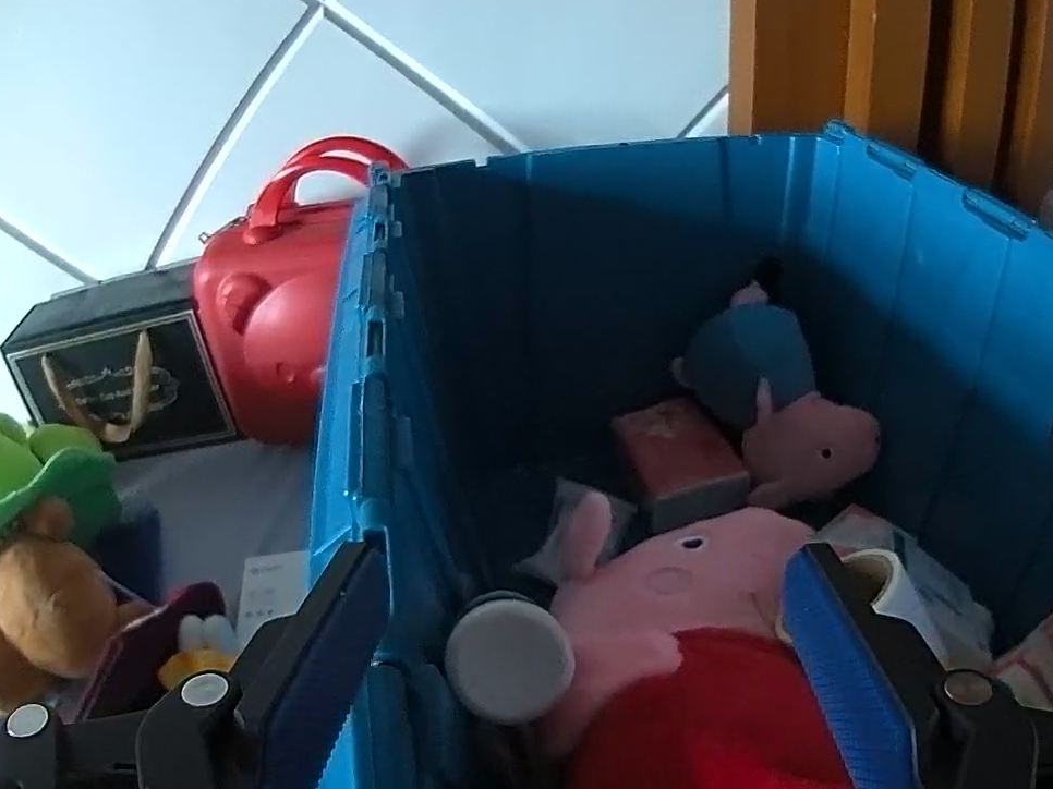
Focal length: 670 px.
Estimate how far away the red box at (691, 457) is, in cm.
59.8
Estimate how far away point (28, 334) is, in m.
0.561
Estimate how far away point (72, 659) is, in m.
0.368
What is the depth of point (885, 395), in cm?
51.6
